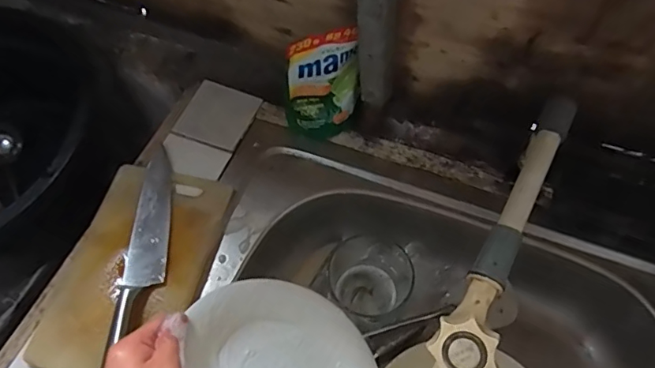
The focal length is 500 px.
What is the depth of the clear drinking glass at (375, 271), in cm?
64.2
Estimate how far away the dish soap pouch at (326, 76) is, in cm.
59.5
